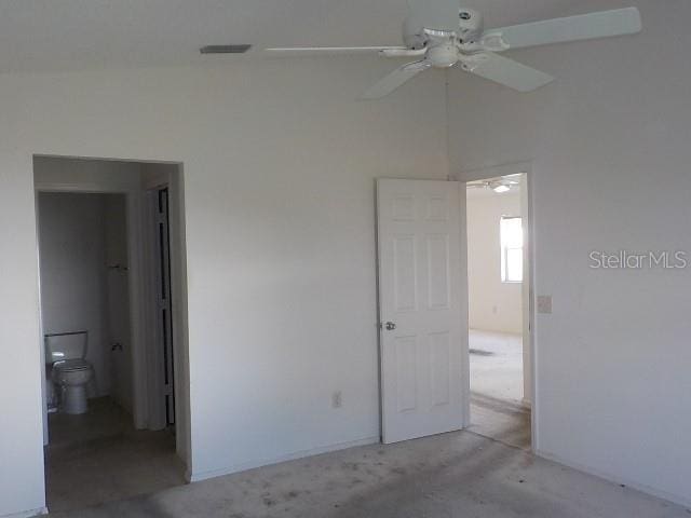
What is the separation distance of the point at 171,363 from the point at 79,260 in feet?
5.76

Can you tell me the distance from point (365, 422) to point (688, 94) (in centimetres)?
293

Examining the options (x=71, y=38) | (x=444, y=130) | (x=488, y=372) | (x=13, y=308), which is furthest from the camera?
(x=488, y=372)

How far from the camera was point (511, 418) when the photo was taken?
488 cm

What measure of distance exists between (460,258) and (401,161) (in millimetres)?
898

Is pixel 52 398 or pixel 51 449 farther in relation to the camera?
pixel 52 398

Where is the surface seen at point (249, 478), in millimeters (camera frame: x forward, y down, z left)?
(3738, 1392, 605)

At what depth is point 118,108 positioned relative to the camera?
3441 mm

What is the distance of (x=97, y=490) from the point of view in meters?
3.61

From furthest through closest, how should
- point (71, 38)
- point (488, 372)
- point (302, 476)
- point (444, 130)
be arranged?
point (488, 372)
point (444, 130)
point (302, 476)
point (71, 38)

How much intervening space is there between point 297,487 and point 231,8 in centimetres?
270

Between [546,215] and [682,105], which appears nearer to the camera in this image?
[682,105]

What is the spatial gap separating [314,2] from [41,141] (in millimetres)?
1700

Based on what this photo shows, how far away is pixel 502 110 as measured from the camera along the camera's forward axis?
167 inches

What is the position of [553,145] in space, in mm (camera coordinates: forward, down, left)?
(3891, -751, -1371)

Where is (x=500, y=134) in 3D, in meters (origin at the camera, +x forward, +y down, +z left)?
(4.28, -0.90, -1.12)

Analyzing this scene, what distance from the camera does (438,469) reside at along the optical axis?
3.83 m

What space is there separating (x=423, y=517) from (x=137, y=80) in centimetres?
298

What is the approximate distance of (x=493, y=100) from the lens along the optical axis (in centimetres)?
432

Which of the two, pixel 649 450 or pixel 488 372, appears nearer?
pixel 649 450

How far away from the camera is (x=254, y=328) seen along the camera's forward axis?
3.88 metres

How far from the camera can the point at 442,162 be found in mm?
4730

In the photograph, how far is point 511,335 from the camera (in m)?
9.23
